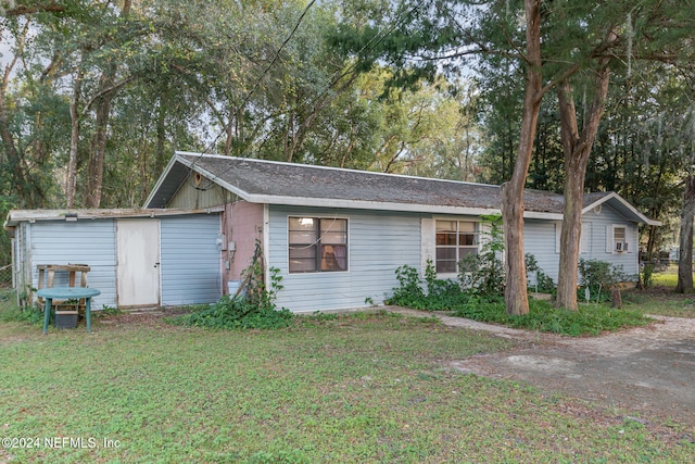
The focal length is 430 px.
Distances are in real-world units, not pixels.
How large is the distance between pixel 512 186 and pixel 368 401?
216 inches

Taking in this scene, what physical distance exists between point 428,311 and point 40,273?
7493mm

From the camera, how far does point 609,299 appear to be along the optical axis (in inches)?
438

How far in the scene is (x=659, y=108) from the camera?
10734 mm

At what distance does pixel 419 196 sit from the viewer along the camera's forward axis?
10.5 meters

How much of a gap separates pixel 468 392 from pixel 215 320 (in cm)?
474

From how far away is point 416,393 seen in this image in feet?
13.2

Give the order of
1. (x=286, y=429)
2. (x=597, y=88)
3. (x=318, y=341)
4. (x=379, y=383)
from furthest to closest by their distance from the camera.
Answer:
(x=597, y=88) > (x=318, y=341) > (x=379, y=383) > (x=286, y=429)

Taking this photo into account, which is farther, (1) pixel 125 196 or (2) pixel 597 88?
(1) pixel 125 196

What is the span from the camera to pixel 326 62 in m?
18.1

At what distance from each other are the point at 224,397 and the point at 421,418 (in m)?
1.74

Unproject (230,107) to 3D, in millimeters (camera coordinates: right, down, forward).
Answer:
(-4486, -4799, 16625)

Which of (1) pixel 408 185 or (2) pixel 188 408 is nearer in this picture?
(2) pixel 188 408

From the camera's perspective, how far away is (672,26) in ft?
17.2

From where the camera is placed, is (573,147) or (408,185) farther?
(408,185)

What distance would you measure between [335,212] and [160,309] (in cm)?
422

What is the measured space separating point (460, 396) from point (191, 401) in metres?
2.41

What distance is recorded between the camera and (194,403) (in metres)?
3.70

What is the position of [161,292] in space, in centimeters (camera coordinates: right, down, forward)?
(-403, 132, 936)

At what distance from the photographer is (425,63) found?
8297mm

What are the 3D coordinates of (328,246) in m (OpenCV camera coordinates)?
(-0.40, 0.29, 9.02)

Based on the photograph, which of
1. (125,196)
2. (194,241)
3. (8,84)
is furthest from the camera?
(125,196)

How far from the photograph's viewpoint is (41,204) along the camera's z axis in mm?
17312
